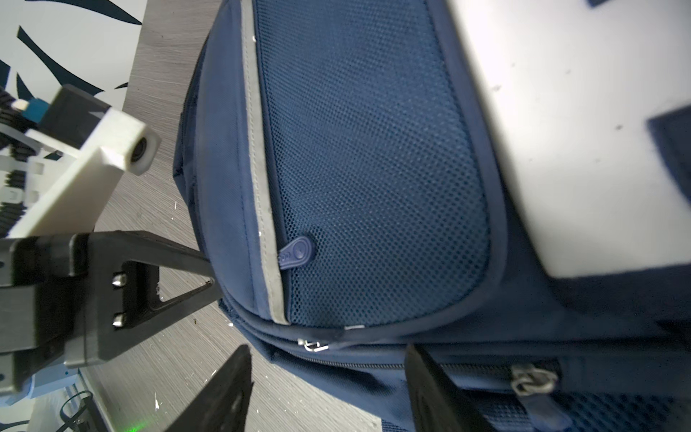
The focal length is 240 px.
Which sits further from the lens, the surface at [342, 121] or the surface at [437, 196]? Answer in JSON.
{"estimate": "surface at [342, 121]"}
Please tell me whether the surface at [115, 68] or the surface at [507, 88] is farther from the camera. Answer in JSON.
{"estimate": "surface at [115, 68]"}
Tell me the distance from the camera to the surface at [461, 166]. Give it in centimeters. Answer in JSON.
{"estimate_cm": 7.8}
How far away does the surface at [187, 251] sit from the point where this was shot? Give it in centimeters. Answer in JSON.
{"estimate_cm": 16.1}
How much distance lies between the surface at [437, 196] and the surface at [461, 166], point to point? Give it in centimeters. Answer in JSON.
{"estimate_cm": 1.2}
